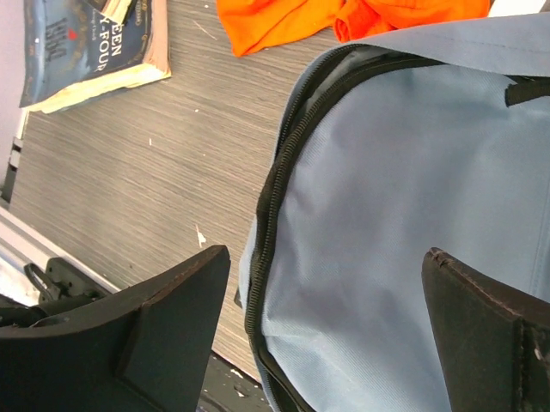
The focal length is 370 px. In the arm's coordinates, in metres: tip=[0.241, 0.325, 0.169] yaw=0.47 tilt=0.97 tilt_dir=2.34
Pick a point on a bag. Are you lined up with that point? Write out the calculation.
Bag: pixel (490, 137)
Where the gripper would land if it went straight down: (379, 244)
Offset right in the image ≈ 0.064 m
Offset up in the image ≈ 0.067 m
Image right, in the arm's axes = (cos(yaw), sin(yaw)) = (cos(0.47), sin(0.47)) = (0.892, 0.453)
Image up, in the arm's axes = (-sin(yaw), cos(yaw)) = (-0.453, 0.892)
Move = offset right × image right + offset up × image up = 0.064 × (0.892, 0.453) + 0.067 × (-0.453, 0.892) = (0.027, 0.089) m
New position = tip + move = (0.241, 0.325) + (0.027, 0.089) = (0.268, 0.414) m
Length of the move = √(0.027² + 0.089²) = 0.093 m
Lined up (within 0.02 m)? 0.093 ≥ 0.02, so no
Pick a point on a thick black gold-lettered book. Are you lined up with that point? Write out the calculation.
Thick black gold-lettered book: pixel (92, 56)
Where the gripper would land if it went straight down: (379, 244)
Offset right in the image ≈ -0.322 m
Offset up in the image ≈ 0.193 m
Image right, in the arm's axes = (cos(yaw), sin(yaw)) = (cos(0.47), sin(0.47)) = (0.892, 0.453)
Image up, in the arm's axes = (-sin(yaw), cos(yaw)) = (-0.453, 0.892)
Move = offset right × image right + offset up × image up = -0.322 × (0.892, 0.453) + 0.193 × (-0.453, 0.892) = (-0.375, 0.026) m
New position = tip + move = (0.241, 0.325) + (-0.375, 0.026) = (-0.134, 0.351) m
Length of the move = √((-0.375)² + 0.026²) = 0.376 m
Lined up (within 0.02 m)? 0.376 ≥ 0.02, so no
